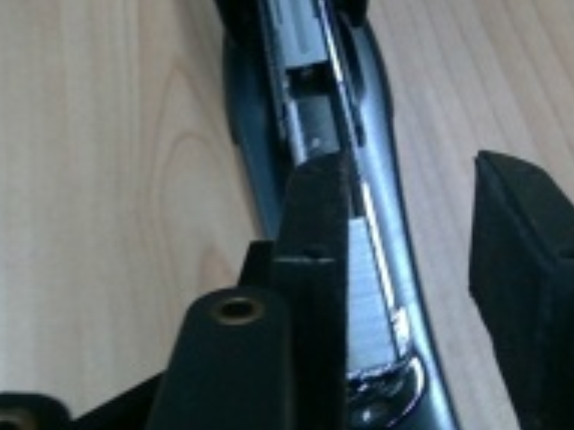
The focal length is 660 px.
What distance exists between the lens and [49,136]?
0.228 m

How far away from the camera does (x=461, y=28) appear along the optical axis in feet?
0.747

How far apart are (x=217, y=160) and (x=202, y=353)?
15.6cm

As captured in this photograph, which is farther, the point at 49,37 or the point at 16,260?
the point at 49,37

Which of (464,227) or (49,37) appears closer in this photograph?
(464,227)

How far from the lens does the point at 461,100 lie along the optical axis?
0.708 ft

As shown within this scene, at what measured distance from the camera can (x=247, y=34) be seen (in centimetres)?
19.6

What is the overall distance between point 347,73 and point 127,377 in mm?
105

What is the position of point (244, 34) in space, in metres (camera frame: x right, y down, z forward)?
(-0.012, -0.055, 0.196)

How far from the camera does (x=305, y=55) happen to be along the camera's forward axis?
0.179 meters

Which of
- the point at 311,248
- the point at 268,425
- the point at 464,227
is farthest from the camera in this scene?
the point at 464,227

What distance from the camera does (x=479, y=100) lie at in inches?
8.47

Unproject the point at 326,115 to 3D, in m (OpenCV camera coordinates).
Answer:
(0.011, -0.027, 0.176)

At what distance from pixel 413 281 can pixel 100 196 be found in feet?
0.342

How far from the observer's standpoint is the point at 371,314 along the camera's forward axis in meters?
0.151

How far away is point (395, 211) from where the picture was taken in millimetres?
184
